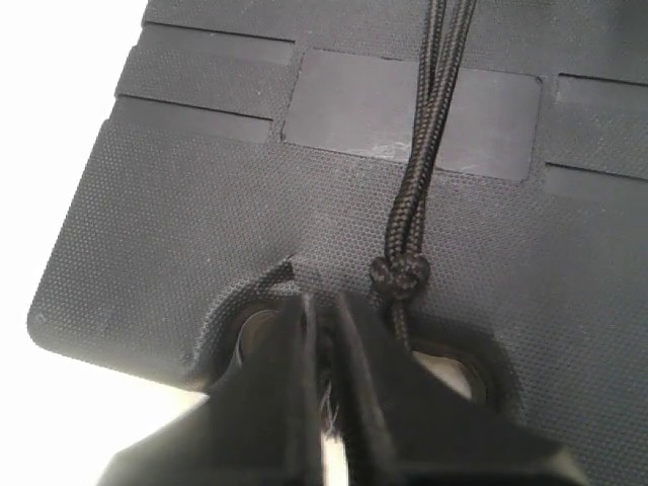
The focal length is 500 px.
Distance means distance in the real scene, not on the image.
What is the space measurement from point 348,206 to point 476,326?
0.061 m

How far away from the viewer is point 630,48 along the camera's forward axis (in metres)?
0.192

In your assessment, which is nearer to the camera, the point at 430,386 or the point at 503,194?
the point at 430,386

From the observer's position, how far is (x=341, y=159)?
192mm

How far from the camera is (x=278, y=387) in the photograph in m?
0.074

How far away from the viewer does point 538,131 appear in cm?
18.8

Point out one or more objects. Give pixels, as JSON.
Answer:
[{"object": "case", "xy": [183, 203]}, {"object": "small knot", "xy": [397, 274]}]

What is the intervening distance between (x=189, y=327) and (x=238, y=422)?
0.123 meters

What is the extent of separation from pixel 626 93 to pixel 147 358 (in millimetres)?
202

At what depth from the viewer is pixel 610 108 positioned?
187 mm

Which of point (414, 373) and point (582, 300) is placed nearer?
point (414, 373)

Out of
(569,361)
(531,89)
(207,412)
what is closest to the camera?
(207,412)

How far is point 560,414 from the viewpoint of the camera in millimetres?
156

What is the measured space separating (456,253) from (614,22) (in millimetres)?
112

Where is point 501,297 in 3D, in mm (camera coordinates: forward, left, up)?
(169, -61, -26)

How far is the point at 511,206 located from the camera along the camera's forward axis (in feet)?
0.587

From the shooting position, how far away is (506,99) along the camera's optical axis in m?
0.193

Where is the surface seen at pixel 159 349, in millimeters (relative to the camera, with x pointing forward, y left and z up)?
(181, 59, -47)
